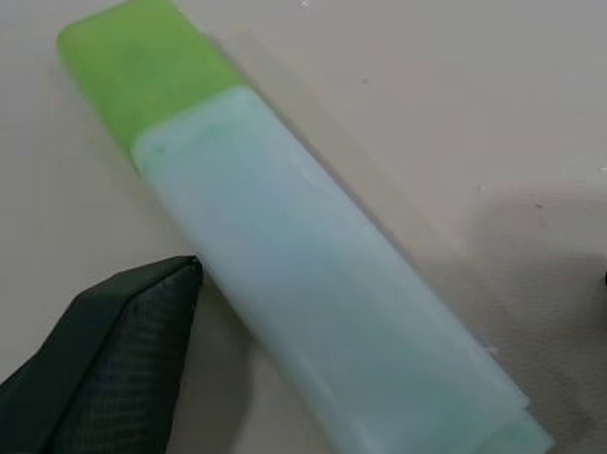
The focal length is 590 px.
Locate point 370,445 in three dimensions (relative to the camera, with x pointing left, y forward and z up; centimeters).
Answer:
(-0.9, 7.8, -2.9)

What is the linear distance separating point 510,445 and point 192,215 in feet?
0.196

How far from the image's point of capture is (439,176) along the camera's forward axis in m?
0.111

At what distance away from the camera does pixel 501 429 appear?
0.078 metres

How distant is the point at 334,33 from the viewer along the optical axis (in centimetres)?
12.9

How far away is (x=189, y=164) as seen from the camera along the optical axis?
0.102 metres

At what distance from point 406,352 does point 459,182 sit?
0.041 m

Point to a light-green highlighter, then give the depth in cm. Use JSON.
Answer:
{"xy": [324, 303], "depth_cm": 8.8}

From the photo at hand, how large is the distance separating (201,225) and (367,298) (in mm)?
30

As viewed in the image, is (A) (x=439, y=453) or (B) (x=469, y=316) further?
(B) (x=469, y=316)

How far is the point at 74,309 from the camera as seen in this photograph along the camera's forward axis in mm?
75

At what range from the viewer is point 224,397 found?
0.097 metres

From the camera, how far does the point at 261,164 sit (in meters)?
0.100

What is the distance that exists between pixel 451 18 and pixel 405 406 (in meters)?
0.088

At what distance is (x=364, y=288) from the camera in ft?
0.291

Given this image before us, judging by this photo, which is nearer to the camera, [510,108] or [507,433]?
[507,433]

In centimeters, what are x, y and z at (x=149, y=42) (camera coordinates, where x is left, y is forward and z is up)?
(2.8, 11.3, 3.4)
